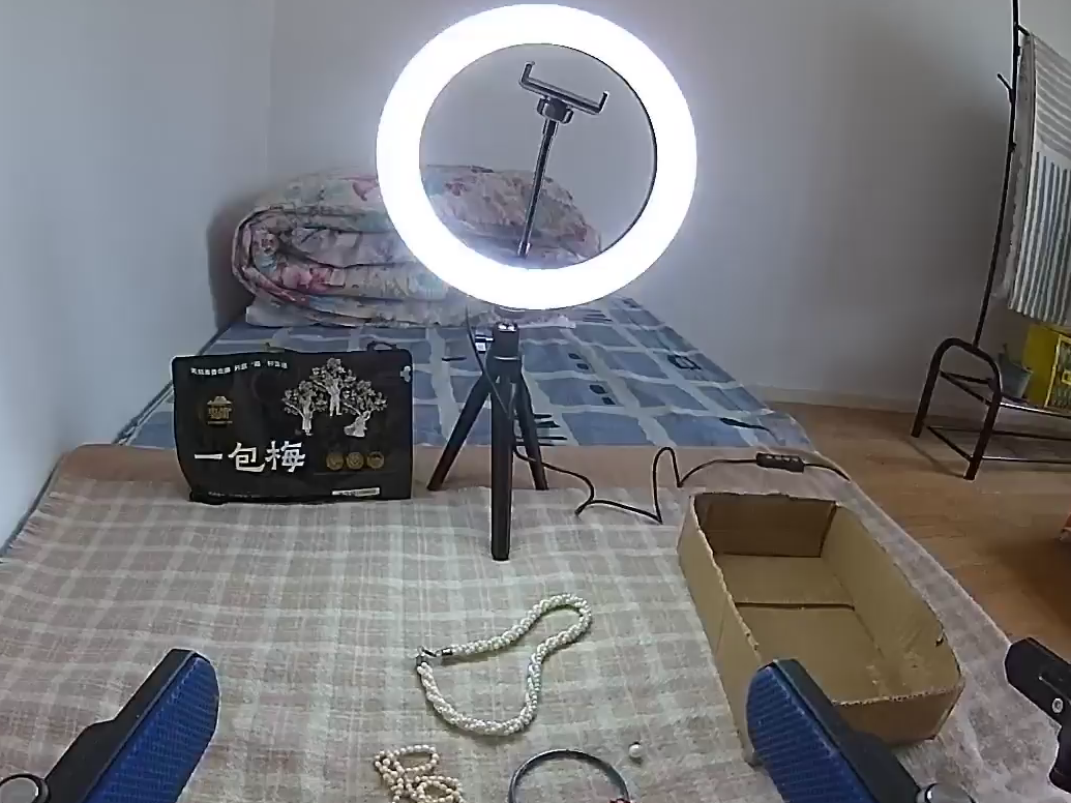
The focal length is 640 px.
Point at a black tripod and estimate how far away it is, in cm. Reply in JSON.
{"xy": [503, 420], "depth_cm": 56.3}
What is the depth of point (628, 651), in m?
0.455
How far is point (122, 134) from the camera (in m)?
0.680
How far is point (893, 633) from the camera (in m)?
0.434
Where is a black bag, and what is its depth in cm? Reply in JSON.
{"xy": [292, 426], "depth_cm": 59.2}
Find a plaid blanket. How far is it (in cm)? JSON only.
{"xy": [290, 613], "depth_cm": 47.0}
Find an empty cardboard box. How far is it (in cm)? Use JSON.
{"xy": [817, 613], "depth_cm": 49.0}
